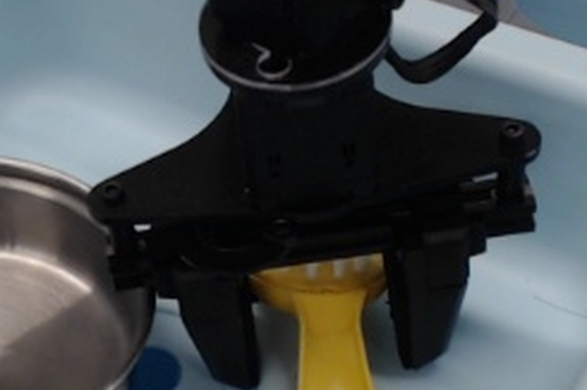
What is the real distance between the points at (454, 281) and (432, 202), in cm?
2.1
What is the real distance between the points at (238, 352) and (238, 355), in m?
0.001
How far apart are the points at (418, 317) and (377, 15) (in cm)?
8.9
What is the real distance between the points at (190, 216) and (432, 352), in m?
0.079
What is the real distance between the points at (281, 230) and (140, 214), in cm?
3.6
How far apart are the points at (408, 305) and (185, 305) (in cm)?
6.0
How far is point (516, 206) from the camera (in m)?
0.339
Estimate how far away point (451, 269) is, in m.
0.339
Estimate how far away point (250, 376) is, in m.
0.368
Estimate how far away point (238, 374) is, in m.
0.367
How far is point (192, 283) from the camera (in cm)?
33.8
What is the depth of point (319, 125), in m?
0.307
